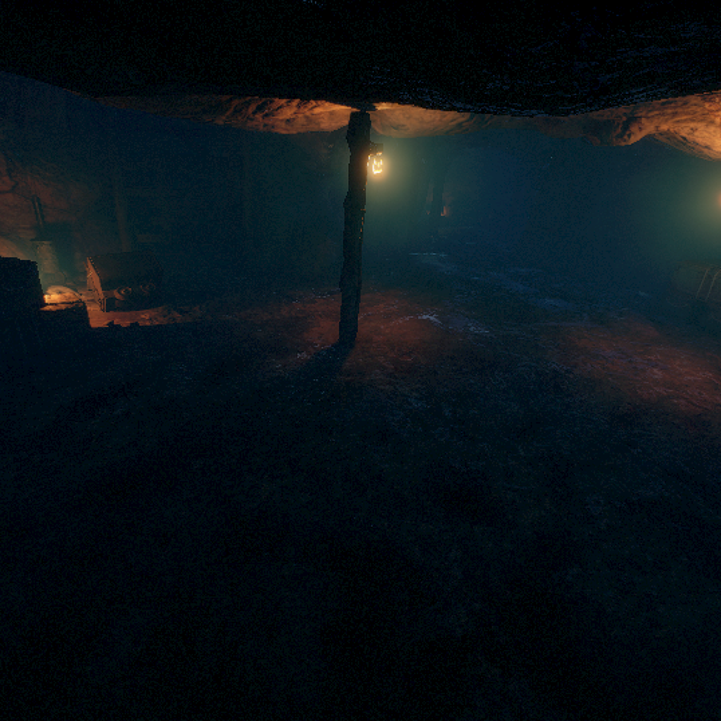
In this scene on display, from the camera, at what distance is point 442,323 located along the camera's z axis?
1116cm

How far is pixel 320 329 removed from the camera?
34.5 ft

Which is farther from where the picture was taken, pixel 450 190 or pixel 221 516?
pixel 450 190

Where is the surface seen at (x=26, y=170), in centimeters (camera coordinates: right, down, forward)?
(-857, -488, 1094)

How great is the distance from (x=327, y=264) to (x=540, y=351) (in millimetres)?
7592

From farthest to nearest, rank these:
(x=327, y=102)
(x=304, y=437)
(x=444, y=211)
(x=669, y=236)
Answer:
(x=444, y=211)
(x=669, y=236)
(x=327, y=102)
(x=304, y=437)

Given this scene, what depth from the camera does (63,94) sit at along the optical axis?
412 inches

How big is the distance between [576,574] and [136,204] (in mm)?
15233

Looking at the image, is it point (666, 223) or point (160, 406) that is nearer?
point (160, 406)

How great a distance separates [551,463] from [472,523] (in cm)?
194

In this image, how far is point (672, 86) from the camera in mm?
2933

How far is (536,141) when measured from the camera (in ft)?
51.5

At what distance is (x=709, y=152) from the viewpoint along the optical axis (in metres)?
9.33

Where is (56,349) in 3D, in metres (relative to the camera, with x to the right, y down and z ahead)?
(-6.05, -0.24, 8.67)

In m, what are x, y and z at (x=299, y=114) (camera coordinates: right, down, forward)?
(-1.31, -5.30, 9.01)

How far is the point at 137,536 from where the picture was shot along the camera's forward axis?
496cm

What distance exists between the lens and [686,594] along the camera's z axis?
15.5 feet

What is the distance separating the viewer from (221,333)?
32.1ft

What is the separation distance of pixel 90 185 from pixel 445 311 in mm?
10748

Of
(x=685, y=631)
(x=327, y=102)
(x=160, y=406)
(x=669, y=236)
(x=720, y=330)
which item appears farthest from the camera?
(x=669, y=236)

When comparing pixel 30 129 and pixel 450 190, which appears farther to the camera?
pixel 450 190

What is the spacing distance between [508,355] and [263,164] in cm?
1013

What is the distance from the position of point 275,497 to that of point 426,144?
660 inches
